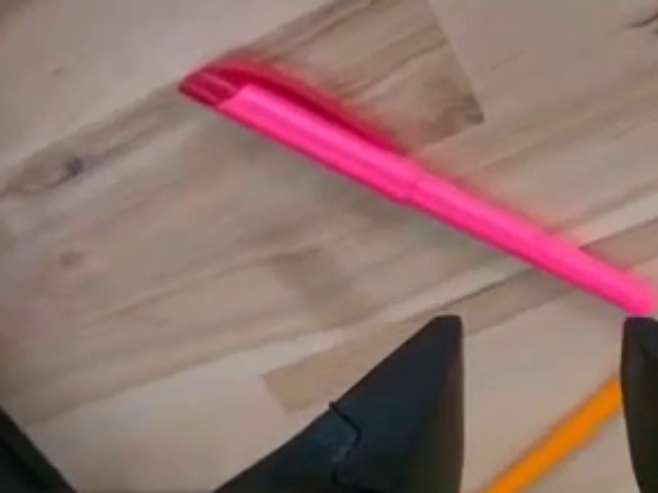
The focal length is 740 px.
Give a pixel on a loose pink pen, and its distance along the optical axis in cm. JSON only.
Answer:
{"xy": [412, 186], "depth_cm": 19.2}

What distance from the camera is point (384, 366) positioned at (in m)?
0.088

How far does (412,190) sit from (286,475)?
0.135 metres

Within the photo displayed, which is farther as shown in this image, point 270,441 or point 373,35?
point 270,441

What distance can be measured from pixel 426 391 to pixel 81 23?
15.8 cm

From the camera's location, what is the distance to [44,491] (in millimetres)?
265

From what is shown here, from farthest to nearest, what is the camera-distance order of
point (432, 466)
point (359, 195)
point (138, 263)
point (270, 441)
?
point (270, 441)
point (138, 263)
point (359, 195)
point (432, 466)

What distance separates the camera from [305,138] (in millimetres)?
191

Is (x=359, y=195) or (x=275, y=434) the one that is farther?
(x=275, y=434)

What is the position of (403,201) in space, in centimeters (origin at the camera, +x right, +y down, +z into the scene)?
(2.0, -1.2, 19.5)

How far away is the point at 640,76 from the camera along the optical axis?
175mm

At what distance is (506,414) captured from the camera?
228 mm

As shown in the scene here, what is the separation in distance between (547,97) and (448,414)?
118 mm

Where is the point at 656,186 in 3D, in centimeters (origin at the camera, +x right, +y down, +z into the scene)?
(8.8, -1.6, 18.6)

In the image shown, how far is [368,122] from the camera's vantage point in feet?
0.642

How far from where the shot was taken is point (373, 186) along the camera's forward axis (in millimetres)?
193

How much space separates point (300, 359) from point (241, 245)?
41 mm

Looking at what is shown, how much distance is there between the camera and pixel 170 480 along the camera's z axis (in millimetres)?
265
